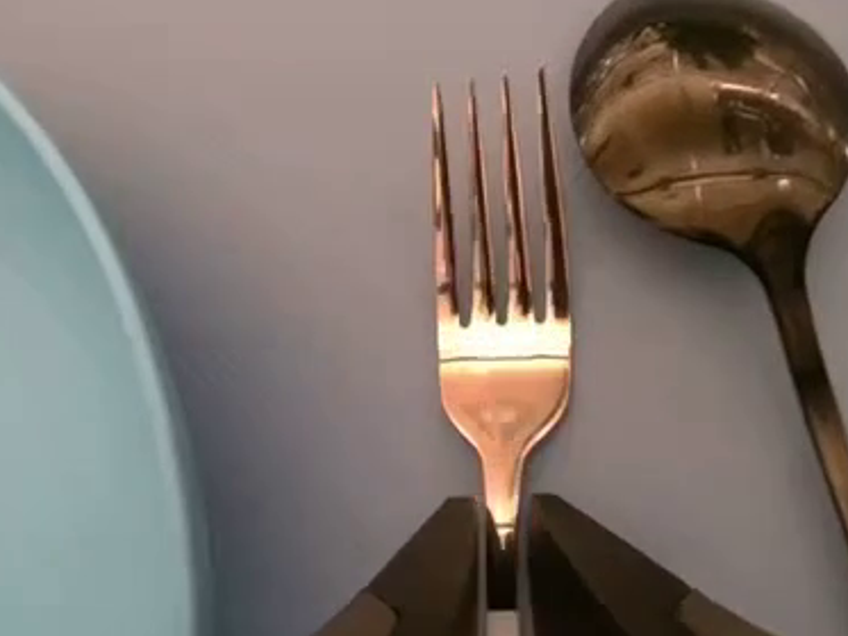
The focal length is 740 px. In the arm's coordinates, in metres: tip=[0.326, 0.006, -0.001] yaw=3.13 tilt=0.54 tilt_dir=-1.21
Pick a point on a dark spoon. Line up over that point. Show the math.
Dark spoon: at (719, 101)
Spot straight below the gripper: (501, 522)
Gap right in the picture ≈ 0.033 m
Gap up in the picture ≈ 0.061 m
Picture right, in the arm's axes = (cos(yaw), sin(yaw)) = (cos(3.13), sin(3.13)) = (-1.000, 0.012)
Picture up, in the arm's axes = (-sin(yaw), cos(yaw)) = (-0.012, -1.000)
Move = gap right · picture right + gap up · picture up = 0.033 · (-1.000, 0.012) + 0.061 · (-0.012, -1.000) = (-0.034, -0.061) m
Goal = tip + move = (0.326, 0.006) + (-0.034, -0.061) = (0.292, -0.055) m
Length of the move = √((-0.034)² + (-0.061)²) = 0.070 m
Lined up before the move (within 0.02 m)? 0.070 ≥ 0.02, so no
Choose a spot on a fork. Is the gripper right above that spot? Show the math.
Fork: at (505, 391)
Spot straight below the gripper: (501, 522)
Gap right in the picture ≈ 0.001 m
Gap up in the picture ≈ 0.020 m
Picture right, in the arm's axes = (cos(yaw), sin(yaw)) = (cos(3.13), sin(3.13)) = (-1.000, 0.012)
Picture up, in the arm's axes = (-sin(yaw), cos(yaw)) = (-0.012, -1.000)
Move = gap right · picture right + gap up · picture up = 0.001 · (-1.000, 0.012) + 0.020 · (-0.012, -1.000) = (-0.001, -0.020) m
Goal = tip + move = (0.326, 0.006) + (-0.001, -0.020) = (0.325, -0.014) m
Length of the move = √((-0.001)² + (-0.020)²) = 0.02002 m
Lined up (within 0.02 m)? 0.02002 ≥ 0.02, so no
